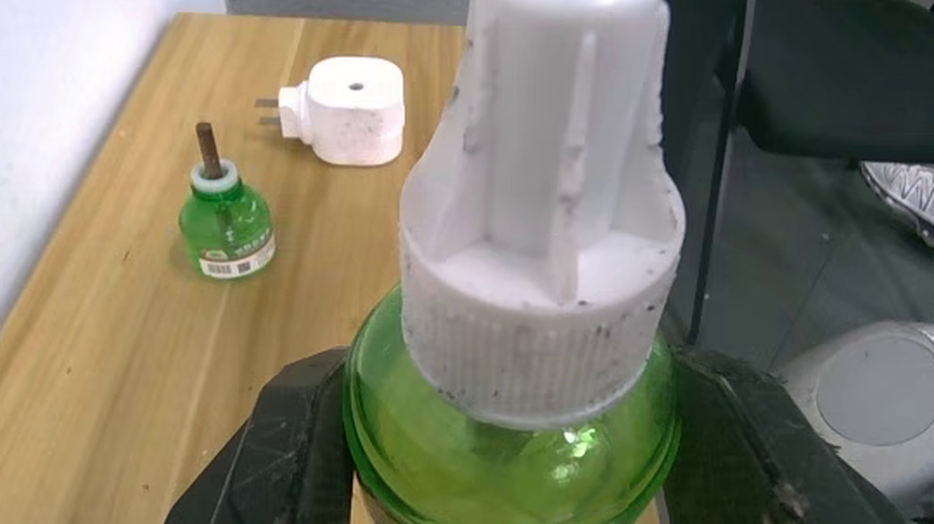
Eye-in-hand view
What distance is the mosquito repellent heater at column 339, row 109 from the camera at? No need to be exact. 38 cm
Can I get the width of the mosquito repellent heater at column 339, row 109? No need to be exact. 8 cm
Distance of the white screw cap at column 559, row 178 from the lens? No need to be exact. 6 cm
